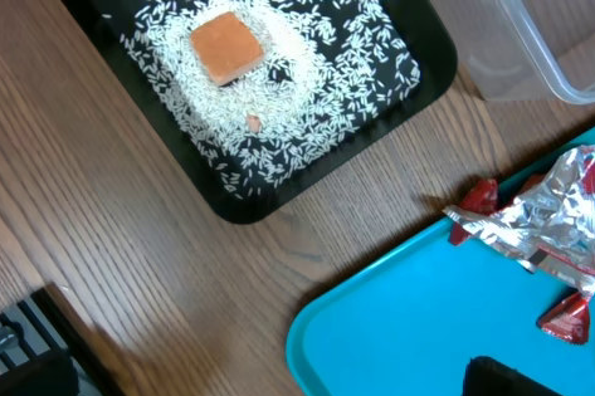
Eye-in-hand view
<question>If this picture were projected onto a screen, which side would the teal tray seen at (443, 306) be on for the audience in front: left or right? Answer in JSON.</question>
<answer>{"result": "right"}</answer>
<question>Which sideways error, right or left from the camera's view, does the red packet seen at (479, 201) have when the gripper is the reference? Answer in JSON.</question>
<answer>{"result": "right"}</answer>
